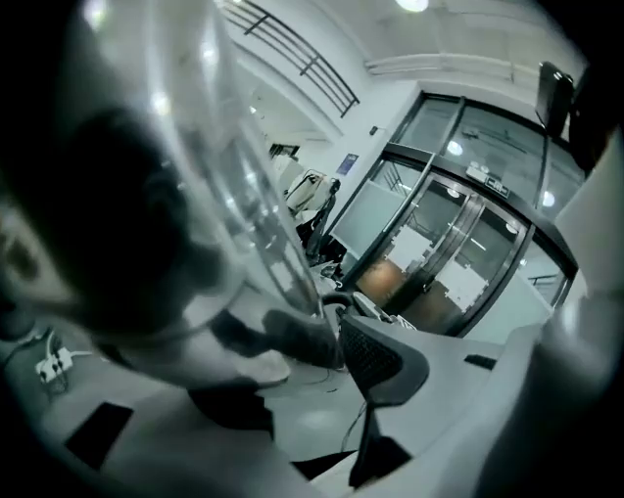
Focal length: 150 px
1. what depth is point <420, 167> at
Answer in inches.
75.9 in
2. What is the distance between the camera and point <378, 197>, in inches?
96.0 in
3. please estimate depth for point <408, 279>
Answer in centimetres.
188.0 cm
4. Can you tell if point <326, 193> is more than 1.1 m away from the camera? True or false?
True
